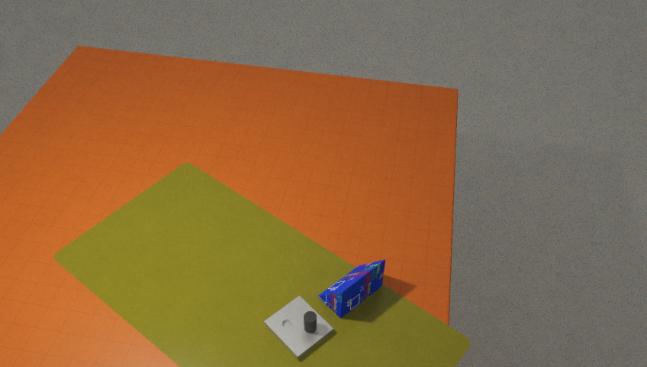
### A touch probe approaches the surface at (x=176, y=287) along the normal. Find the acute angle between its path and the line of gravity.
0 deg

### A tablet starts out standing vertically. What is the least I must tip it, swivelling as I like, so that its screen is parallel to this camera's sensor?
45 deg

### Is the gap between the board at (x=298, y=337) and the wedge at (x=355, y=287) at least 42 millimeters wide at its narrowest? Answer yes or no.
no

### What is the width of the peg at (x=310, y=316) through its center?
19 millimeters

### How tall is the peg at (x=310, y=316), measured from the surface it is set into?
30 millimeters

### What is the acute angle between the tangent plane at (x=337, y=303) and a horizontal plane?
90 deg

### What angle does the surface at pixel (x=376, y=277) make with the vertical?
0 deg

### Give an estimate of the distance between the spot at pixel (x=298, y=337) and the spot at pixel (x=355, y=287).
111 millimeters

